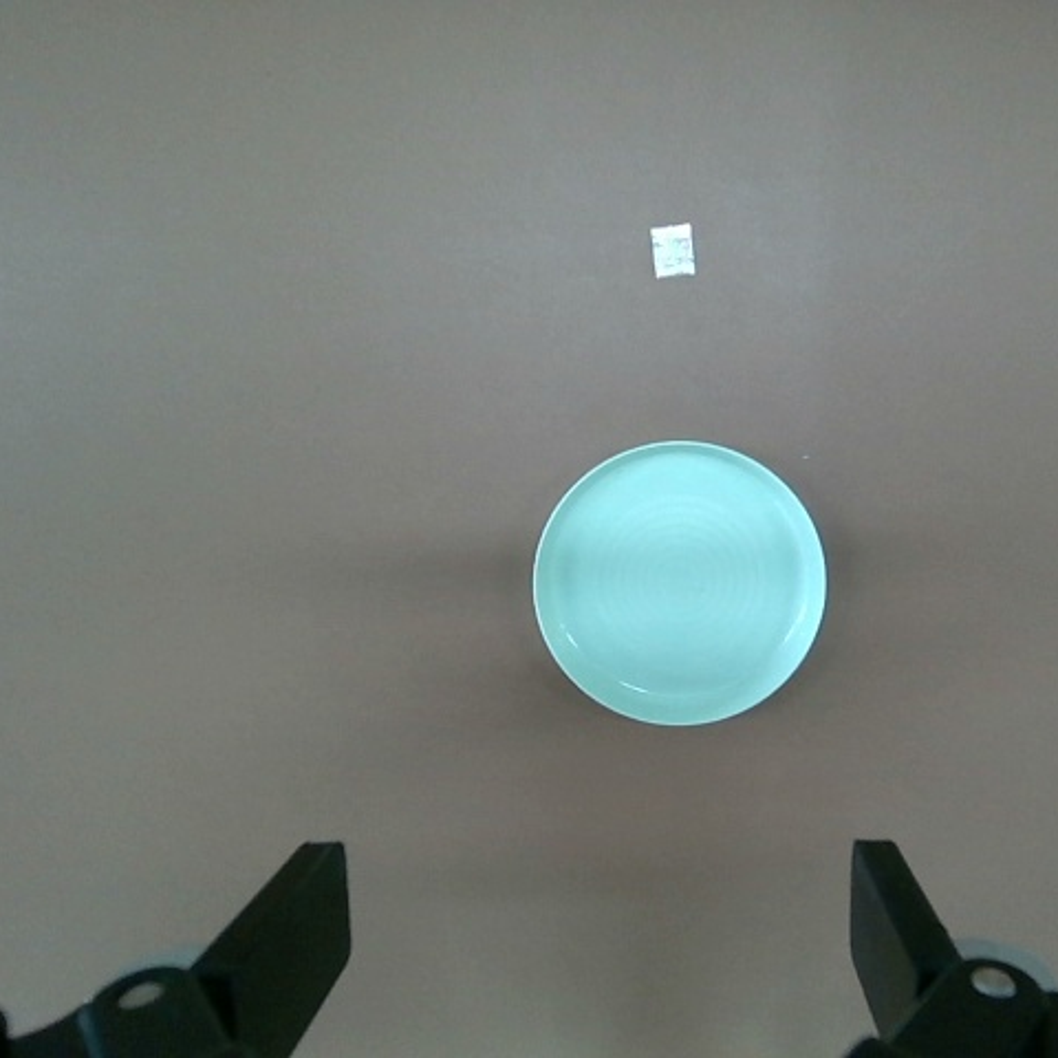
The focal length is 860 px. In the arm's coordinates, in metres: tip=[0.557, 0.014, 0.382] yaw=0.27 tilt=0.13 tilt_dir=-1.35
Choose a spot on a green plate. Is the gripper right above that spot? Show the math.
Green plate: pixel (679, 560)
Going straight down, the gripper lands at: (642, 506)
Gap right in the picture ≈ 0.023 m
Gap up in the picture ≈ -0.036 m
Picture right, in the arm's axes = (cos(yaw), sin(yaw)) = (cos(0.27), sin(0.27)) = (0.964, 0.267)
Picture up, in the arm's axes = (-sin(yaw), cos(yaw)) = (-0.267, 0.964)
Move = gap right * picture right + gap up * picture up = 0.023 * (0.964, 0.267) + (-0.036) * (-0.267, 0.964) = (0.032, -0.029) m
New position = tip + move = (0.557, 0.014) + (0.032, -0.029) = (0.589, -0.015) m
Distance to move = sqrt(0.032^2 + (-0.029)^2) = 0.043 m
Lined up (within 0.02 m)? 0.043 >= 0.02, so no
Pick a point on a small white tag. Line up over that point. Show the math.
Small white tag: pixel (675, 258)
Going straight down, the gripper lands at: (642, 506)
Gap right in the picture ≈ 0.024 m
Gap up in the picture ≈ 0.151 m
Picture right, in the arm's axes = (cos(yaw), sin(yaw)) = (cos(0.27), sin(0.27)) = (0.964, 0.267)
Picture up, in the arm's axes = (-sin(yaw), cos(yaw)) = (-0.267, 0.964)
Move = gap right * picture right + gap up * picture up = 0.024 * (0.964, 0.267) + 0.151 * (-0.267, 0.964) = (-0.017, 0.152) m
New position = tip + move = (0.557, 0.014) + (-0.017, 0.152) = (0.540, 0.166) m
Distance to move = sqrt((-0.017)^2 + 0.152^2) = 0.153 m
Lined up to begin with (within 0.02 m)? 0.153 >= 0.02, so no
